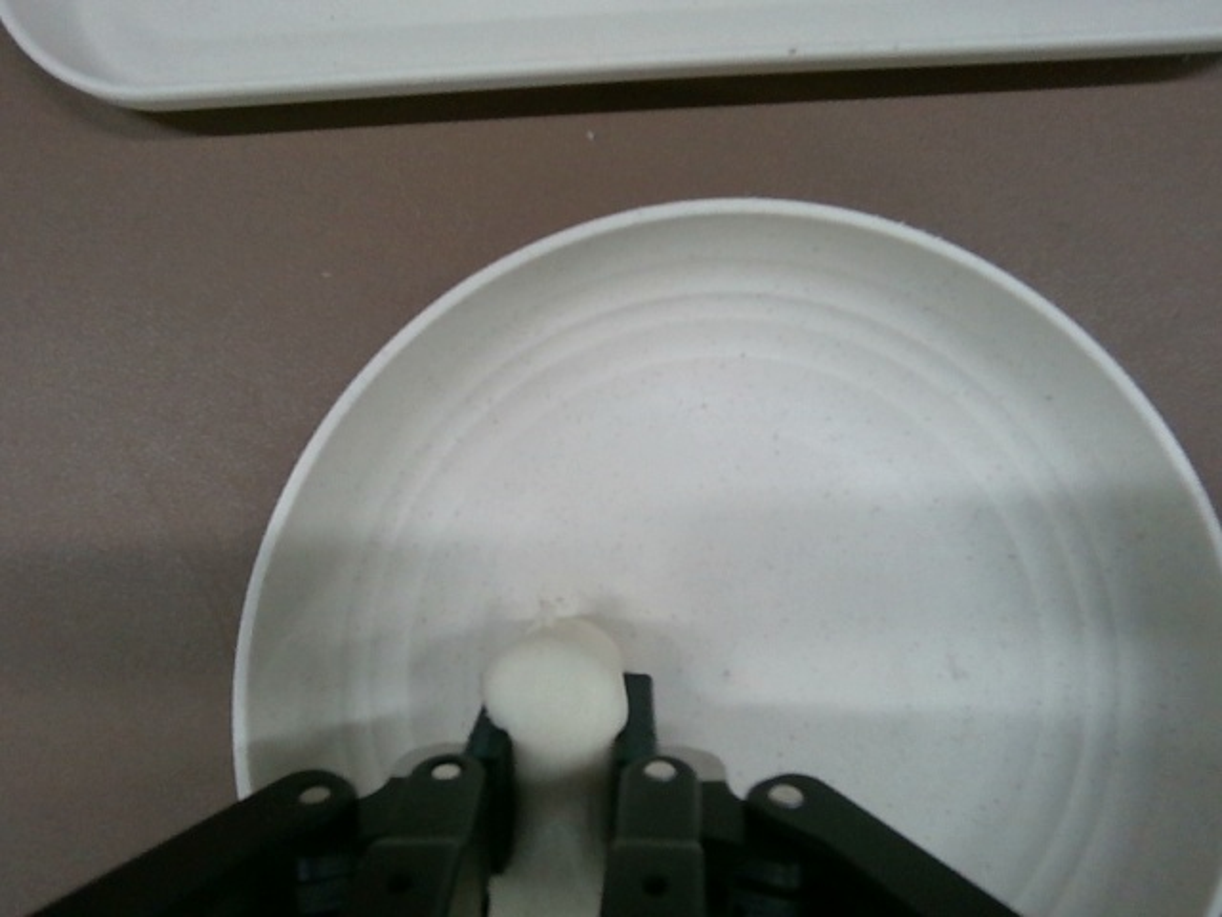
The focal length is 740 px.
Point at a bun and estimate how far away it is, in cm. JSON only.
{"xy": [552, 692], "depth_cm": 13.0}
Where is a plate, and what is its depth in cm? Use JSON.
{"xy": [802, 497], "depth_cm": 16.2}
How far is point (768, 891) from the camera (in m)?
0.106
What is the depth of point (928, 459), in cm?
16.1
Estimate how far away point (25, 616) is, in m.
0.165
